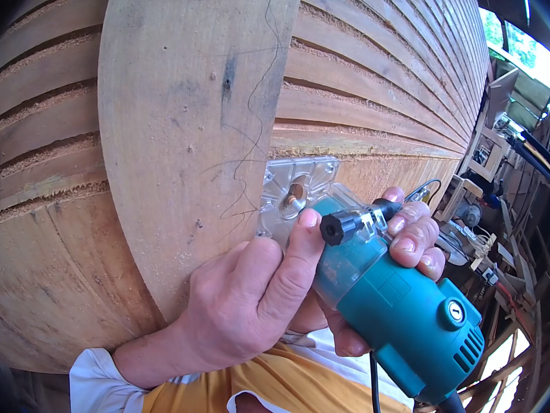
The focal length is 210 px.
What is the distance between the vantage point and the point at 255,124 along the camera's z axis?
0.402ft

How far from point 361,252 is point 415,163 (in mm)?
350

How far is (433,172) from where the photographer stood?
485 mm

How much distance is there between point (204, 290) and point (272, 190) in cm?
9.6

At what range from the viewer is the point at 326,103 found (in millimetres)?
163

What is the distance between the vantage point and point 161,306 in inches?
6.70

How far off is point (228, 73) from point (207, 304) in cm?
13.6

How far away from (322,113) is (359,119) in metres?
0.057

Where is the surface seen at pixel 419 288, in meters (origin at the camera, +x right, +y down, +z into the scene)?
(0.086, 0.049, 0.098)

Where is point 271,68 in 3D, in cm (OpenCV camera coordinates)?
(-0.2, -8.0, 10.4)

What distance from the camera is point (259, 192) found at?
0.519ft

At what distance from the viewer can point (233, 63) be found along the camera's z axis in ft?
0.300

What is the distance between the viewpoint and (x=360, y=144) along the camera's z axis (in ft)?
0.725

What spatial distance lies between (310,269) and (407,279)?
0.061m

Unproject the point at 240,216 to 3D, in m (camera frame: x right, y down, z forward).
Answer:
(-0.026, 0.008, 0.163)

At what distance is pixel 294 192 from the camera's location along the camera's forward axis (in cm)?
20.9

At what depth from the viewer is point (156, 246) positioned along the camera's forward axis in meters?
0.132
